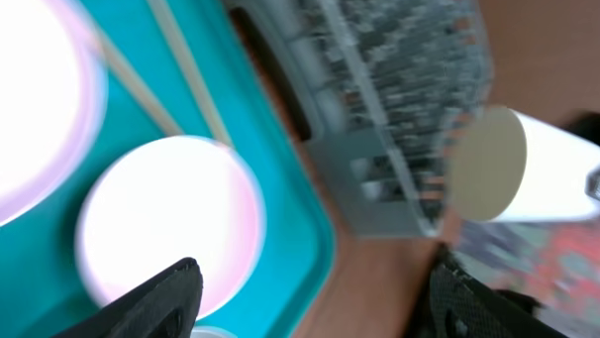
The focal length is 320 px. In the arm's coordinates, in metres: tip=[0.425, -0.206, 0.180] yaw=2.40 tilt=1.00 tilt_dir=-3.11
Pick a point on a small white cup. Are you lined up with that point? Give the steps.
Small white cup: at (522, 164)
Where the gripper would land, going straight down: (118, 240)
Error right in the picture ≈ 0.127 m
Error up in the picture ≈ 0.047 m
Picture right, in the arm's axes = (cos(yaw), sin(yaw)) = (cos(2.40), sin(2.40)) = (-0.737, 0.675)
Picture up, in the arm's axes = (-sin(yaw), cos(yaw)) = (-0.675, -0.737)
Move = error right · picture right + error up · picture up = 0.127 · (-0.737, 0.675) + 0.047 · (-0.675, -0.737) = (-0.125, 0.051) m
Goal = tip + move = (0.425, -0.206) + (-0.125, 0.051) = (0.300, -0.155) m
Distance to move = √((-0.125)² + 0.051²) = 0.135 m
Lined up (within 0.02 m)? 0.135 ≥ 0.02, so no
